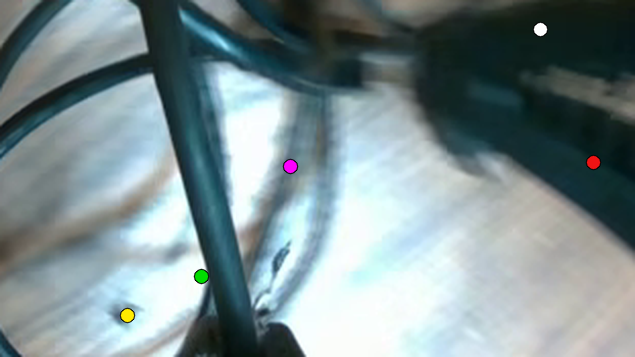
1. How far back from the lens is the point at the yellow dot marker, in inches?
7.3 inches
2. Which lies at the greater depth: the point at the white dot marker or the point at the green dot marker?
the point at the green dot marker
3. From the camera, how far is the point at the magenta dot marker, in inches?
7.5 inches
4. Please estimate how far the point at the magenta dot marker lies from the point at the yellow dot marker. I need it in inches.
2.4 inches
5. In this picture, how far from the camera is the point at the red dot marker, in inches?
3.9 inches
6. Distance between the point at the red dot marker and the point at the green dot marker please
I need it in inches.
4.8 inches
